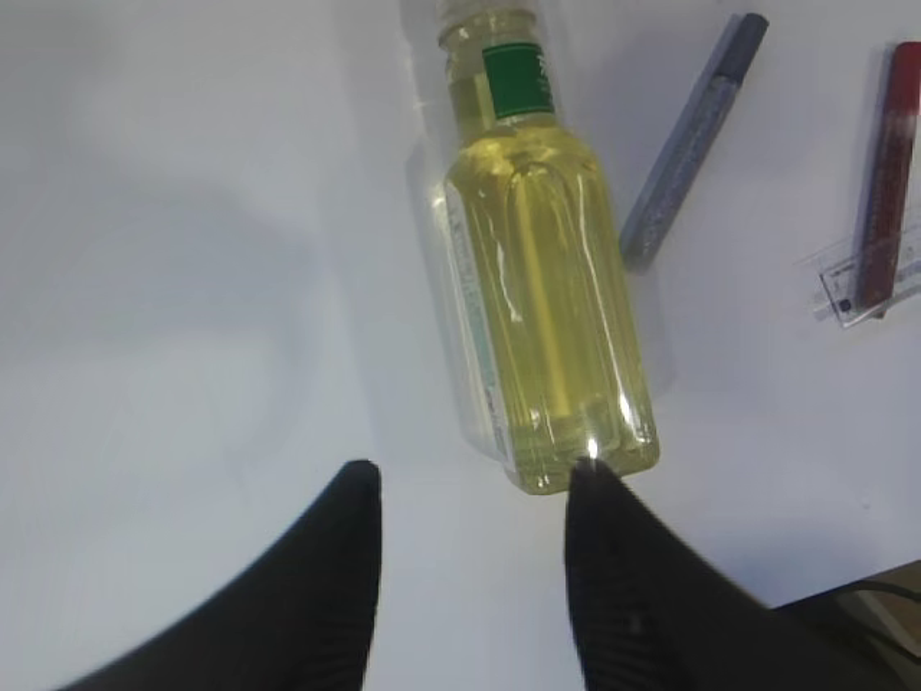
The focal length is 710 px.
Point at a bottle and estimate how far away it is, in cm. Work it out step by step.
Pixel: (525, 187)
Edge pixels: (453, 256), (612, 224)
Span in pixels = √((612 − 453)² + (256 − 224)²) = 162 px
Actual span ≈ 6.4 cm
Depth = focal length × actual span / span in pixels = 710 × 6.4 / 162 = 28.0 cm
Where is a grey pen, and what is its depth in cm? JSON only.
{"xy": [643, 233], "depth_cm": 32.7}
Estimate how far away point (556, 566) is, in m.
0.328
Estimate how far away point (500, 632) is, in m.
0.325
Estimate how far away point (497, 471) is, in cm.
32.5
